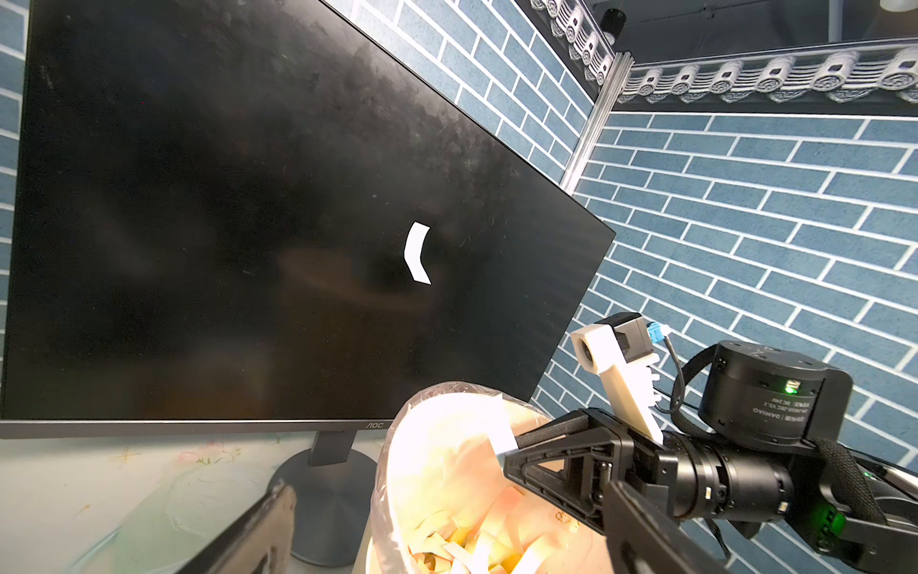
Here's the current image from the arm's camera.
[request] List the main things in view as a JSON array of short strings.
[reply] ["monitor", "robot arm with gripper", "lined bin", "paper scraps", "table", "brick-patterned wall"]
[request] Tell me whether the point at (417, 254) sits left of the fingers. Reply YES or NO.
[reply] YES
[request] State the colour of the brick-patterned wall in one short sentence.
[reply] The wall is blue with white lines between the bricks.
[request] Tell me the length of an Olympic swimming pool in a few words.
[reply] 50 metres long
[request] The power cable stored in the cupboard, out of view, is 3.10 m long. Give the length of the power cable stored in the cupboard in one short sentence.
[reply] The power cable is 3.10 m long.
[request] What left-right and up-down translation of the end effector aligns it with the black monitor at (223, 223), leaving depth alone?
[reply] 177 mm to the left, 28 mm up
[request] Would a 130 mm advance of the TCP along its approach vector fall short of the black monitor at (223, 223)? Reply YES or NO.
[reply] YES
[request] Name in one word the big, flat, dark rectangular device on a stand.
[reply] Monitor
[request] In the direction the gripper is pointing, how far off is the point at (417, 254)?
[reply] about 273 mm
